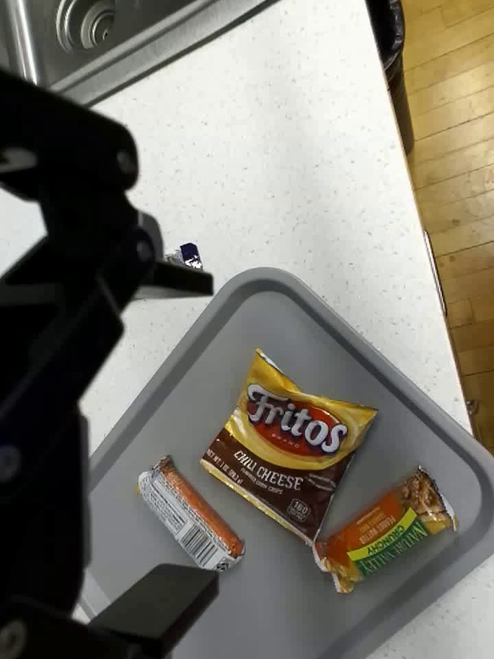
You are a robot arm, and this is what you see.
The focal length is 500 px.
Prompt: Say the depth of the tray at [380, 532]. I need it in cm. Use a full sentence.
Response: Seen from the camera, the tray at [380, 532] lies at a depth of 38.9cm.

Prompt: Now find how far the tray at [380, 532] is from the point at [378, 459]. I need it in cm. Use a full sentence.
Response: The distance separating the point at [378, 459] and the tray at [380, 532] is roughly 5.8cm.

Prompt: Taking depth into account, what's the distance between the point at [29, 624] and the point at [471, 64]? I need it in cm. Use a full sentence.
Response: The segment joining the point at [29, 624] and the point at [471, 64] has a length of 142.1cm.

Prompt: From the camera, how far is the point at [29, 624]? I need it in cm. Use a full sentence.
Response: The point at [29, 624] is at a depth of 7.1cm.

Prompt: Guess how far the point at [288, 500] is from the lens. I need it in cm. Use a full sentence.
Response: The estimated depth of the point at [288, 500] from the camera is 42.2cm.

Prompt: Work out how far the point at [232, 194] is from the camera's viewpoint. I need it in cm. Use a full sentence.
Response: From the lens, the point at [232, 194] is about 47.7cm away.

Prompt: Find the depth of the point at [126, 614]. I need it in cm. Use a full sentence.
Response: From where the picture was taken, the point at [126, 614] is about 12.9cm away.

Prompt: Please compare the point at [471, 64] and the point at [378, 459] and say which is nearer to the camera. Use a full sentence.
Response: Of the point at [471, 64] and the point at [378, 459], the lower depth value goes to the point at [378, 459].

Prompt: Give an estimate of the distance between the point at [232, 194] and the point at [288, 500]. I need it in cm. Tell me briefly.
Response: Straight-line distance, the point at [232, 194] to the point at [288, 500]: 28.2cm.

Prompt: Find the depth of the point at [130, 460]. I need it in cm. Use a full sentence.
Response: From where the picture was taken, the point at [130, 460] is about 52.3cm away.

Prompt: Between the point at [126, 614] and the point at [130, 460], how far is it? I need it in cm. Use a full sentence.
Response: The vector from the point at [130, 460] to the point at [126, 614] has a length of 41.0cm.

